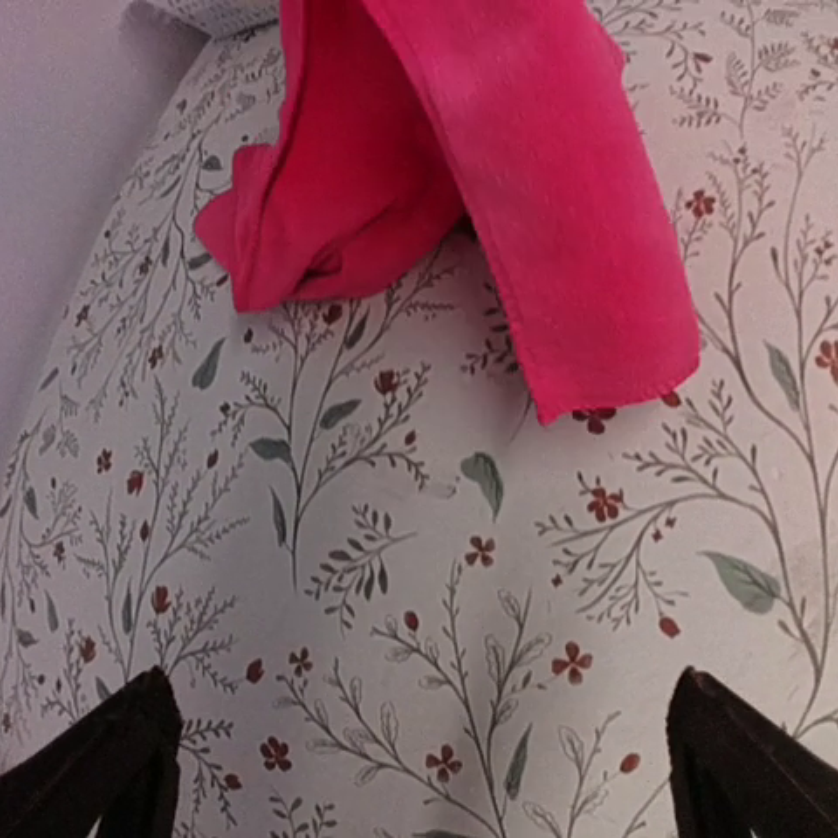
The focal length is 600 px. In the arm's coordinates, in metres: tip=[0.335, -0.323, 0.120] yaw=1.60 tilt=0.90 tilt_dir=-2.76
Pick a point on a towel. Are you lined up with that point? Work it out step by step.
Towel: at (388, 135)
Spot straight below the gripper: (560, 671)
Gap right in the picture ≈ -0.042 m
Gap up in the picture ≈ 0.214 m
Picture right, in the arm's axes = (cos(yaw), sin(yaw)) = (cos(1.60), sin(1.60)) = (-0.029, 1.000)
Picture up, in the arm's axes = (-sin(yaw), cos(yaw)) = (-1.000, -0.029)
Move = gap right · picture right + gap up · picture up = -0.042 · (-0.029, 1.000) + 0.214 · (-1.000, -0.029) = (-0.213, -0.048) m
New position = tip + move = (0.335, -0.323) + (-0.213, -0.048) = (0.122, -0.371) m
Distance to move = √((-0.213)² + (-0.048)²) = 0.218 m
Lined up (within 0.02 m)? 0.218 ≥ 0.02, so no
